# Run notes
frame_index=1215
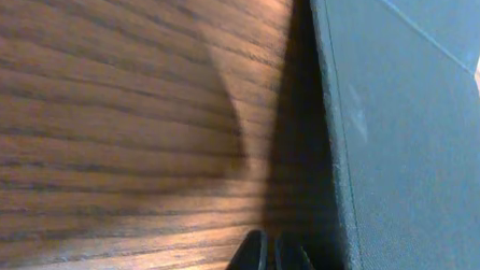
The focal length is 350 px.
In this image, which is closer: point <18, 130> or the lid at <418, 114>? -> Point <18, 130>
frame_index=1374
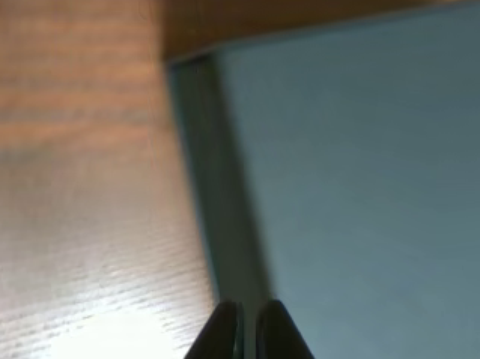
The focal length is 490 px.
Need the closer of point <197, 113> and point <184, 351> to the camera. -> Point <197, 113>
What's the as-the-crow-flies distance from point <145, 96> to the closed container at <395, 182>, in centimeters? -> Approx. 13 centimetres
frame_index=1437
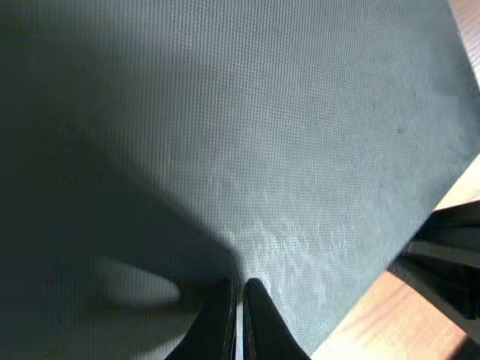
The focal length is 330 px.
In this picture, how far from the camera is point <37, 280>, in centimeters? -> Approx. 8 centimetres
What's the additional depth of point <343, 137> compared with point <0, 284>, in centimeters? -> Approx. 4 centimetres
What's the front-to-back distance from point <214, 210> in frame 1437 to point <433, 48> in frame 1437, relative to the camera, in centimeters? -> Approx. 4 centimetres
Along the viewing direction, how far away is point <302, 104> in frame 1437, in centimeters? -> Approx. 10 centimetres
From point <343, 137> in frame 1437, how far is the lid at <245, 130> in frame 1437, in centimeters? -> Approx. 4 centimetres
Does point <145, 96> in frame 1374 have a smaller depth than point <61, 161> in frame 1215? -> No
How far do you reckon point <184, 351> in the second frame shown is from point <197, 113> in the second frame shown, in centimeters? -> Approx. 14 centimetres
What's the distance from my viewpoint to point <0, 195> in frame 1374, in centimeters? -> Approx. 23 centimetres
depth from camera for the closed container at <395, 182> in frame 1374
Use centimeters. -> Approx. 22 centimetres
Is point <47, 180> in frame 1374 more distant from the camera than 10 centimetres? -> Yes
